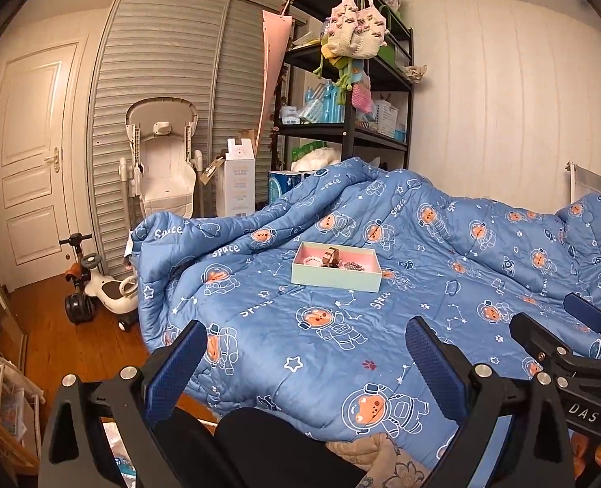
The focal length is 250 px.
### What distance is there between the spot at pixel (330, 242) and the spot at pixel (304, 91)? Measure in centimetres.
Just about 193.9 cm.

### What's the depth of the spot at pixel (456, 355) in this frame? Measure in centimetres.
It's about 7.2 cm away.

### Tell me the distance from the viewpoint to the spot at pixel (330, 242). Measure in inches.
The depth is 28.4 in.

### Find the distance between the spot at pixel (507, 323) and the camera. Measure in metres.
0.390 m from the camera.

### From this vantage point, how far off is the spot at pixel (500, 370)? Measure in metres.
I'd say 0.279 m.

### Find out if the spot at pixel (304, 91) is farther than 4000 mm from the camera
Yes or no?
No.

